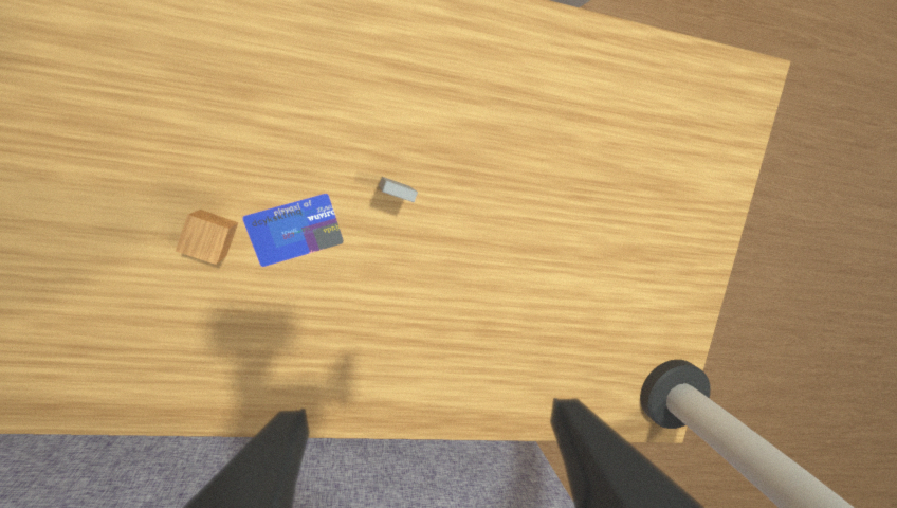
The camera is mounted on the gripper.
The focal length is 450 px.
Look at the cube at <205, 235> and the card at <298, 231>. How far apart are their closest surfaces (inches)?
0.2 inches.
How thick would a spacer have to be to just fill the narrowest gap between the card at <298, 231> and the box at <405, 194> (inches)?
2.0 inches.
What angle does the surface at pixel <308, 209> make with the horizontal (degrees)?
0°.
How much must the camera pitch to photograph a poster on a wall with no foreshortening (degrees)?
73°.
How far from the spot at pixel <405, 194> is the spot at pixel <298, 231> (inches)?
5.1 inches.
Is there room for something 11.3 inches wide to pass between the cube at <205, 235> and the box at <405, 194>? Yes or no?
No.
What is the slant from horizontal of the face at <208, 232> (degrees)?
0°.
